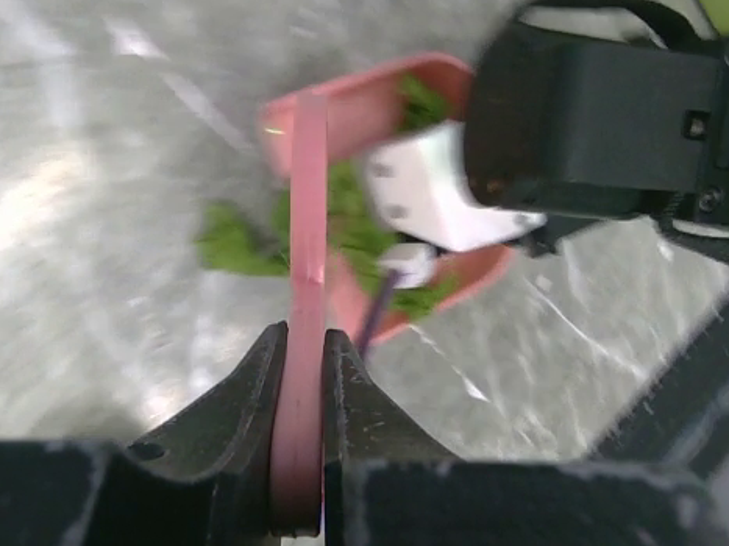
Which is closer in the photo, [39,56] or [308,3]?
[39,56]

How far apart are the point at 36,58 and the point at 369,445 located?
29.6cm

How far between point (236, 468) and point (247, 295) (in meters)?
0.30

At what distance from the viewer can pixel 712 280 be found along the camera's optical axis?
481mm

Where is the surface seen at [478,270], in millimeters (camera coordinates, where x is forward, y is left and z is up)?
(384, -71, 2)

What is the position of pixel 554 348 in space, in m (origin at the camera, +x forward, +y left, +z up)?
(0.440, -0.135, -0.054)

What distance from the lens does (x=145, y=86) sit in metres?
0.31

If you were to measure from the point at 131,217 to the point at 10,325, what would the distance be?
3.33 inches

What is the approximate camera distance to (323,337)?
0.415 feet

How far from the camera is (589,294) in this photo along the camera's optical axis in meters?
0.44

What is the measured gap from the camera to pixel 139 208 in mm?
322

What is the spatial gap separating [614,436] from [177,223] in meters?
0.36

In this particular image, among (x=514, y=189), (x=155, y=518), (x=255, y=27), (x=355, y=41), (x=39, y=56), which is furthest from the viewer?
(x=355, y=41)

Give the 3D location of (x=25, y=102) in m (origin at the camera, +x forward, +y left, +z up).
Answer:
(0.292, 0.168, 0.085)

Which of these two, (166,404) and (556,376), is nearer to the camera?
(166,404)

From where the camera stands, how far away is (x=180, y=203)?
0.33 metres

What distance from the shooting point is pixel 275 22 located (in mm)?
328

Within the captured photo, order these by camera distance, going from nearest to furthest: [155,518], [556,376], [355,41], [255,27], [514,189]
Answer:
[155,518] → [514,189] → [255,27] → [355,41] → [556,376]

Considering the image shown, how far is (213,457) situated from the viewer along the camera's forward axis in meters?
0.07

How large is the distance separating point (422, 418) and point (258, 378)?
0.33 m

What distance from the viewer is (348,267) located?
36.0 centimetres

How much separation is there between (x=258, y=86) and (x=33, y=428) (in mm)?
224

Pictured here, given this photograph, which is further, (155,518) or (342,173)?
(342,173)
